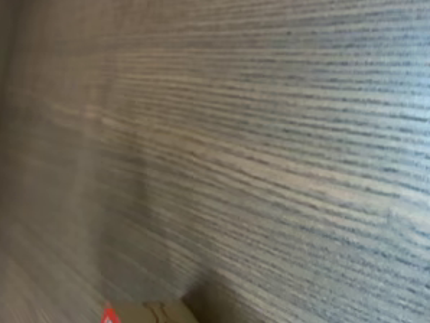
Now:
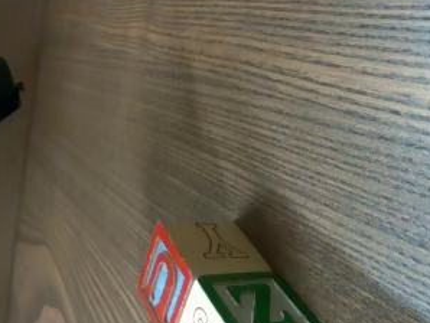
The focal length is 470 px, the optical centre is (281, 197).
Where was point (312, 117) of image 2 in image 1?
[246, 206]
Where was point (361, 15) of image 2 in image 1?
[284, 121]
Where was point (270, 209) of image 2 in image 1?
[212, 288]
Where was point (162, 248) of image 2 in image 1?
out of view
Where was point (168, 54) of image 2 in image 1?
[120, 138]
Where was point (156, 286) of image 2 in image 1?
out of view
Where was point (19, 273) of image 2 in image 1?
out of view
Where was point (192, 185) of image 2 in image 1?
[143, 262]
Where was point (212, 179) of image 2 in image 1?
[161, 258]
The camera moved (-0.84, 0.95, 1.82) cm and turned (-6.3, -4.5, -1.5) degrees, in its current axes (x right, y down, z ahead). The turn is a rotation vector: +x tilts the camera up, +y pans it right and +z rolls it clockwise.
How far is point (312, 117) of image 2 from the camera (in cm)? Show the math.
Match in image 1: (246, 206)
Lens distortion: small
Without the rotation = (246, 206) rotated by (6.3, 4.5, 1.5) degrees = (283, 154)
Disparity in y = 154 − 117 = 37 px
Pixels from centre = 154 − 197 = -43 px
Depth = (focal length × move down − pixels from centre × move ahead) / disparity = (470 × 0.95 − (-43) × 1.82) / 37 = (446.5 − (-78.26)) / 37 = 524.76 / 37 = 14.2 cm
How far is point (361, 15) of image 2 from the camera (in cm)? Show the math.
Match in image 1: (284, 121)
Lens distortion: small
Without the rotation = (284, 121) rotated by (6.3, 4.5, 1.5) degrees = (324, 67)
Disparity in y = 67 − 15 = 52 px
Pixels from centre = 67 − 197 = -130 px
Depth = (focal length × move down − pixels from centre × move ahead) / disparity = (470 × 0.95 − (-130) × 1.82) / 52 = (446.5 − (-236.6)) / 52 = 683.1 / 52 = 13.1 cm
